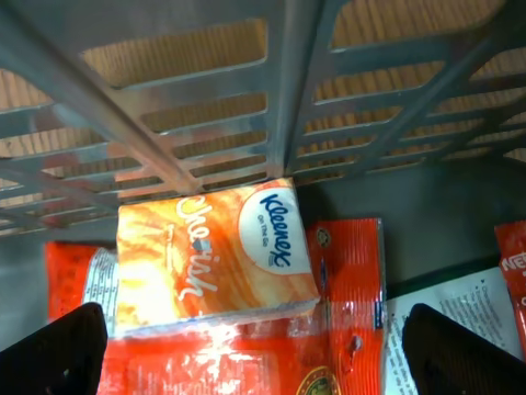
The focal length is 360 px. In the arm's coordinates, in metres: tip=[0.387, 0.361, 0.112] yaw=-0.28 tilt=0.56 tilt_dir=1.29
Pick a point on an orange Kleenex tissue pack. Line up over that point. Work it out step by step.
Orange Kleenex tissue pack: at (217, 258)
Going straight down, the gripper lands at: (248, 302)
Error right in the picture ≈ -0.012 m
Error up in the picture ≈ 0.015 m
Picture right, in the arm's axes = (cos(yaw), sin(yaw)) = (cos(-0.28), sin(-0.28)) = (0.961, -0.276)
Picture up, in the arm's axes = (-sin(yaw), cos(yaw)) = (0.276, 0.961)
Move = error right × picture right + error up × picture up = -0.012 × (0.961, -0.276) + 0.015 × (0.276, 0.961) = (-0.007, 0.018) m
Target = tip + move = (0.387, 0.361) + (-0.007, 0.018) = (0.380, 0.379) m
Length of the move = √((-0.007)² + 0.018²) = 0.019 m
Lined up already (within 0.02 m)? 0.019 < 0.02, so yes
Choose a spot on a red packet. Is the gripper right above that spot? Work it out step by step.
Red packet: at (347, 319)
Going straight down, the gripper lands at: (248, 302)
Error right in the picture ≈ 0.046 m
Error up in the picture ≈ -0.014 m
Picture right, in the arm's axes = (cos(yaw), sin(yaw)) = (cos(-0.28), sin(-0.28)) = (0.961, -0.276)
Picture up, in the arm's axes = (-sin(yaw), cos(yaw)) = (0.276, 0.961)
Move = error right × picture right + error up × picture up = 0.046 × (0.961, -0.276) + (-0.014) × (0.276, 0.961) = (0.040, -0.026) m
Target = tip + move = (0.387, 0.361) + (0.040, -0.026) = (0.427, 0.335) m
Length of the move = √(0.040² + (-0.026)²) = 0.048 m
Lined up (within 0.02 m)? 0.048 ≥ 0.02, so no
